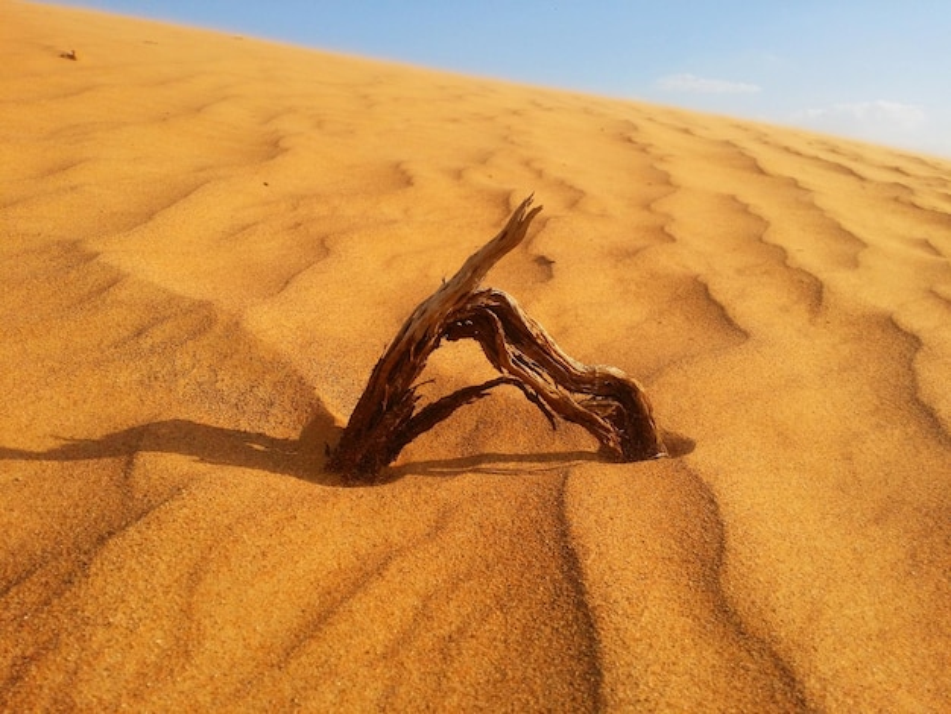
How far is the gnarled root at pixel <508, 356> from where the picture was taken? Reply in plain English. The distance from the camera to the gnarled root at pixel <508, 356> is 812 millimeters.
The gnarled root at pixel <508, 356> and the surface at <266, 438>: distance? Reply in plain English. Taking depth into account, the gnarled root at pixel <508, 356> and the surface at <266, 438> are 190 millimeters apart.
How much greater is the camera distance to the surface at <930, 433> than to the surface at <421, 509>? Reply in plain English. How much farther the surface at <930, 433> is than the surface at <421, 509> from the camera: 156 millimeters.
